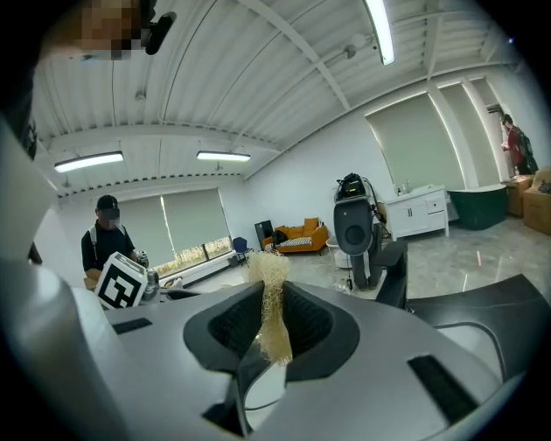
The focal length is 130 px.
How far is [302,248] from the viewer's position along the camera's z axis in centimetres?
283.8

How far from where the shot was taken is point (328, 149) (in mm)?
2644

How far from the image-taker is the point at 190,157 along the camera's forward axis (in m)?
2.487

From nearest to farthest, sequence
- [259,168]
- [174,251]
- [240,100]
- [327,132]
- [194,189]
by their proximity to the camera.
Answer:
1. [240,100]
2. [327,132]
3. [174,251]
4. [194,189]
5. [259,168]

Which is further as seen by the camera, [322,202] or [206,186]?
[206,186]

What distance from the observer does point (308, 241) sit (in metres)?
2.750

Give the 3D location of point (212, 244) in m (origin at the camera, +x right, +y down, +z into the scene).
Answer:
(-1.888, 0.721, 3.693)

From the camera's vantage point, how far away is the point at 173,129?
4.867ft

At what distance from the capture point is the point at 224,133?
2128 mm

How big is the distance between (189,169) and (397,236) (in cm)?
472.0

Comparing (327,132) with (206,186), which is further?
(206,186)

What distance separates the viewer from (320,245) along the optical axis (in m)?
2.734

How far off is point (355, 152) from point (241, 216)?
12.141 feet

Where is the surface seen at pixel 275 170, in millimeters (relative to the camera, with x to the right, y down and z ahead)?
(-13, -1480, 3742)

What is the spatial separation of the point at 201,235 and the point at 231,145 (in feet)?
8.428

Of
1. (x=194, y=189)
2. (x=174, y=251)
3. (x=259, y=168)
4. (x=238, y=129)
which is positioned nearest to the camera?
(x=238, y=129)

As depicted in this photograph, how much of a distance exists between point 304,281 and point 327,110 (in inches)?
130.67

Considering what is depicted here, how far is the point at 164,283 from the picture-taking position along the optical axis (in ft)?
7.693

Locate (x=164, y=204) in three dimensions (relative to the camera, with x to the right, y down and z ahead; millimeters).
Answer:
(-2953, -426, 2914)

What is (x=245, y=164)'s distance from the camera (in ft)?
12.802

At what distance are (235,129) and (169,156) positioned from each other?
4.888 ft

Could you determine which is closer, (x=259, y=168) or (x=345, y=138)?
(x=345, y=138)

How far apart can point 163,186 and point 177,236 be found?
138.1cm
